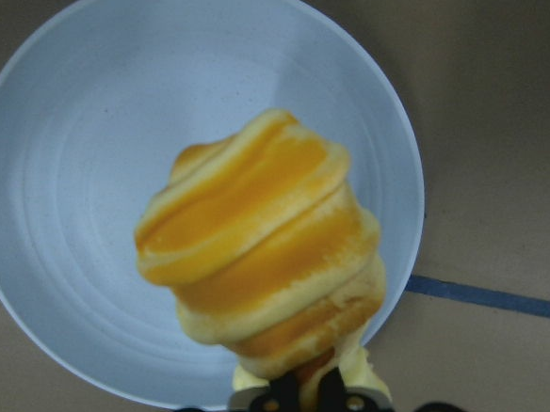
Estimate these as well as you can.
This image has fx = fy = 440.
Q: distance from camera to the surface at column 541, row 382, in millimeters?
A: 265 millimeters
Q: In the actual world, the surface at column 79, row 27 is how far from the surface at column 487, row 132, in millimeters?
A: 192 millimeters
Q: how about the surface at column 487, row 132, is it farther than 500 millimeters from the camera
A: no
Q: i need the depth for the surface at column 79, row 27
Answer in millimeters.
A: 175 millimeters
Q: Length of the straight line joining the surface at column 196, row 280 and the surface at column 42, row 49, in millimeters?
A: 127 millimeters
Q: I want to know how far the surface at column 196, row 280 is from the camera. Answer in millimeters.
A: 111 millimeters
